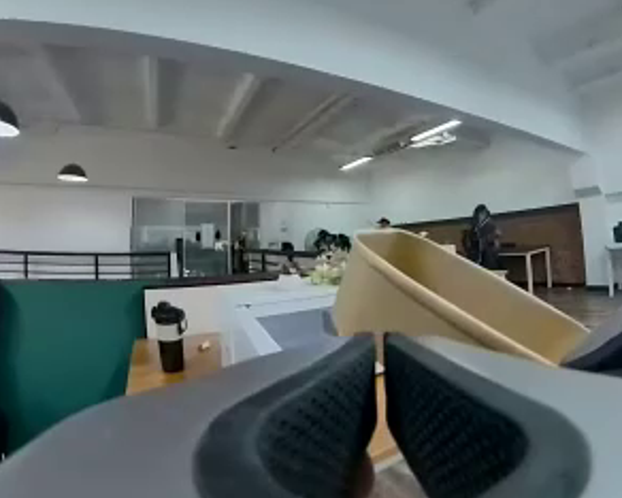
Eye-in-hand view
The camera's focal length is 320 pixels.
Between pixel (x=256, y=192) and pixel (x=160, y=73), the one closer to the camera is pixel (x=160, y=73).
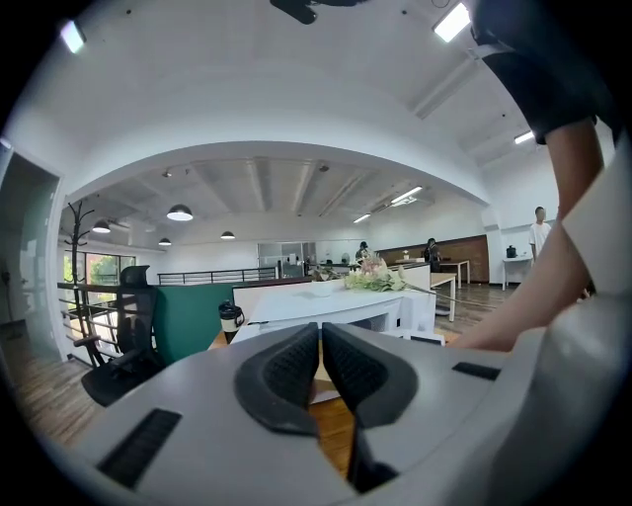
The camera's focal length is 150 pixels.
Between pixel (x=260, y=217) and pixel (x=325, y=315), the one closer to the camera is pixel (x=325, y=315).
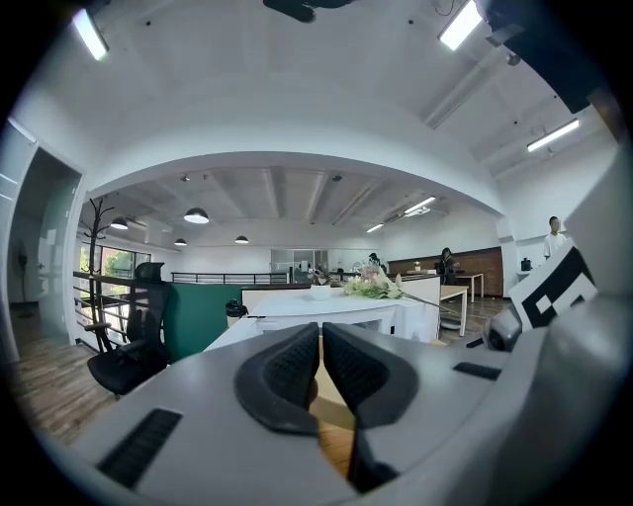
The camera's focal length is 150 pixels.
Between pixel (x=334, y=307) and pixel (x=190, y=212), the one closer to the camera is pixel (x=334, y=307).
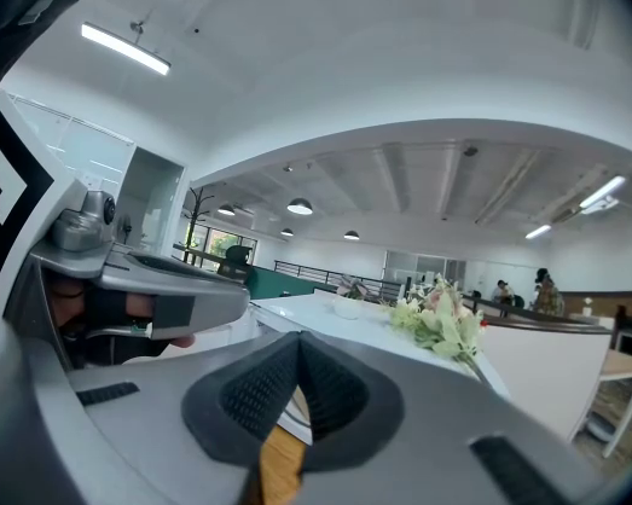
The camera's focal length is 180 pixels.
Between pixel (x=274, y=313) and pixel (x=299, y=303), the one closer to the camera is pixel (x=274, y=313).
